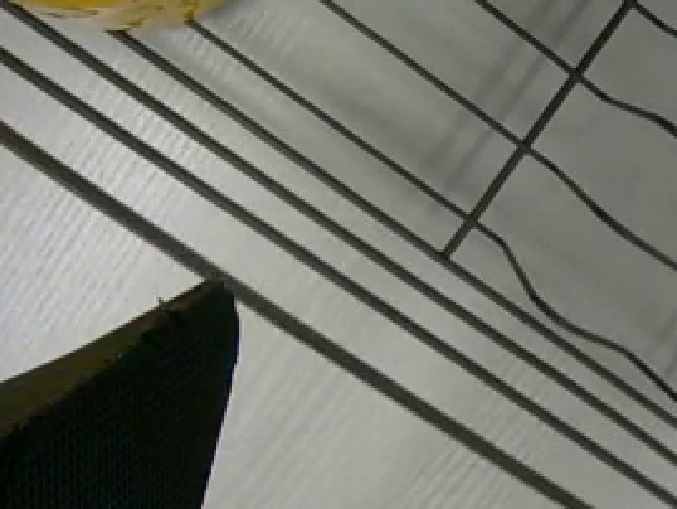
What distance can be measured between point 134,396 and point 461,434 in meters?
0.259

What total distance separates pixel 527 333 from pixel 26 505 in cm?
27.5

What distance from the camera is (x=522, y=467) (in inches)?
14.52

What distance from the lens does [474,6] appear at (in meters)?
0.328

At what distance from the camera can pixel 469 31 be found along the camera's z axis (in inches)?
12.97

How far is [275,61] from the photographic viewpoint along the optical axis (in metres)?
0.334

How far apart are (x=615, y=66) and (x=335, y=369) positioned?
0.479 ft

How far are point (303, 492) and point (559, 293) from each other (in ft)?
0.384

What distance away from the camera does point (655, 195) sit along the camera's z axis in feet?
1.126

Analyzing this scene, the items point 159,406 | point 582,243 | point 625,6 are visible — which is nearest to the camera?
point 159,406

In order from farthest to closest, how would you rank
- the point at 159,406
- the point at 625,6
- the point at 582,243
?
the point at 582,243 > the point at 625,6 > the point at 159,406

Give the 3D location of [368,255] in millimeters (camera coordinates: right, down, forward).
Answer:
(11, 0, 347)

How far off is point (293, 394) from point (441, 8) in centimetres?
14.5

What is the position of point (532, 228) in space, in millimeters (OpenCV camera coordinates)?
(69, -9, 346)

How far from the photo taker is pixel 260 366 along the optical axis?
36.2 cm

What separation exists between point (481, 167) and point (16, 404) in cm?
25.1

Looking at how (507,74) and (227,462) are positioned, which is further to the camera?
(227,462)

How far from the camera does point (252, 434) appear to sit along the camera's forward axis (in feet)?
1.205

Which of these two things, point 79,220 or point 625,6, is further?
point 79,220

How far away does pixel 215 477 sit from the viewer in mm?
371

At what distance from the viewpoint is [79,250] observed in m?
0.354

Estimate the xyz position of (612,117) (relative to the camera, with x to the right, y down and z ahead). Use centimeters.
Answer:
(9.7, -4.8, 33.7)
